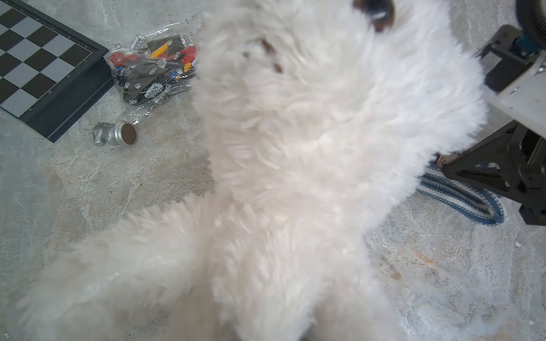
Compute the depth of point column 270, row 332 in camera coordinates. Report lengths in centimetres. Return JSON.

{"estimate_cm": 6.2}

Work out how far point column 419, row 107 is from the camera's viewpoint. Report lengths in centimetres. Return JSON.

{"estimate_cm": 8.0}

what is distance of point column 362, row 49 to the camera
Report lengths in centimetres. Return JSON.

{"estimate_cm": 6.8}

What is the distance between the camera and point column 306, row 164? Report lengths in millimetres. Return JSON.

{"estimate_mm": 73}

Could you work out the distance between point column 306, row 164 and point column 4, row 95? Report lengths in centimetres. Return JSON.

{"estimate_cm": 37.7}

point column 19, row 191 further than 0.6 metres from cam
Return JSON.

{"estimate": false}

